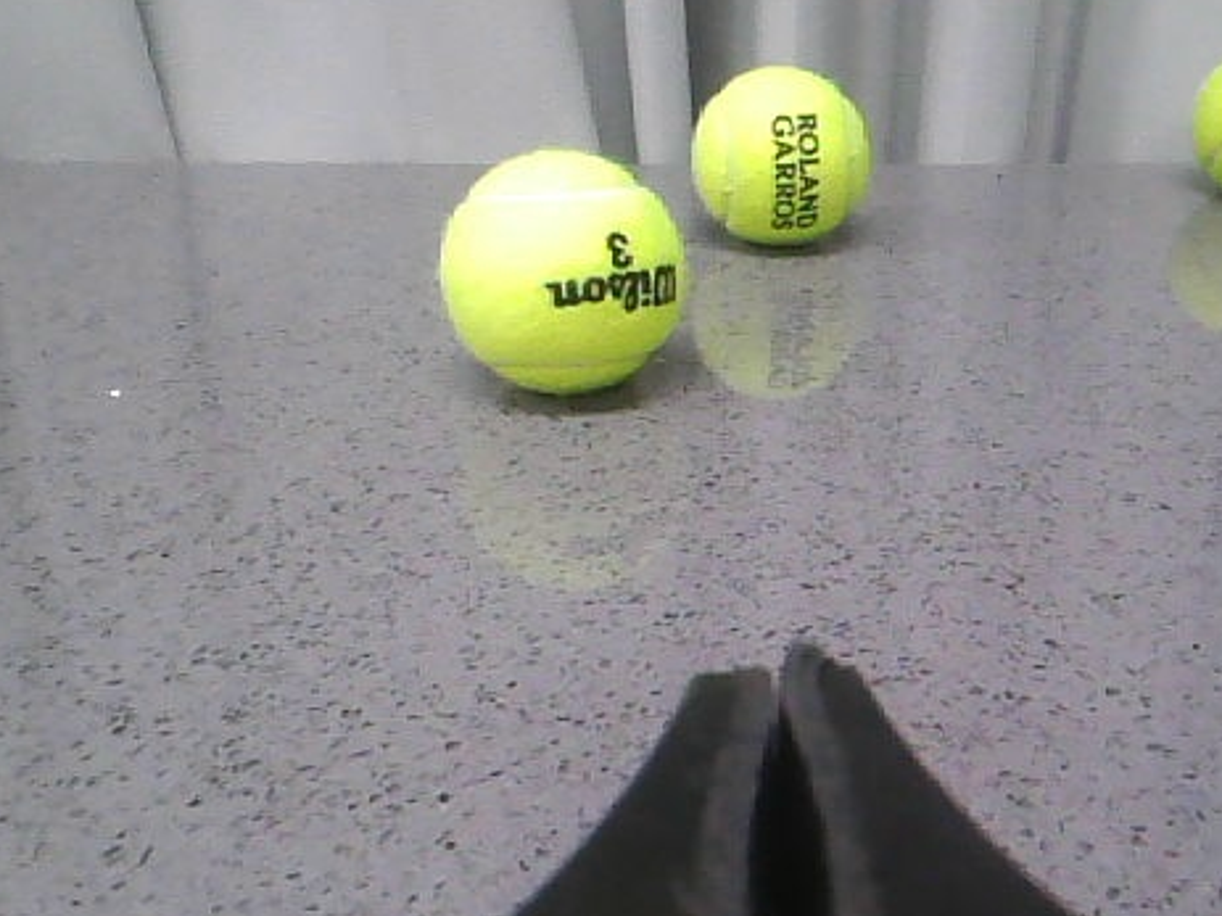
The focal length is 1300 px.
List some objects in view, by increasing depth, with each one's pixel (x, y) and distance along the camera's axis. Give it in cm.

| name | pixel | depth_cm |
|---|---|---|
| yellow tennis ball | [558, 270] | 34.1 |
| yellow tennis ball | [779, 157] | 47.8 |

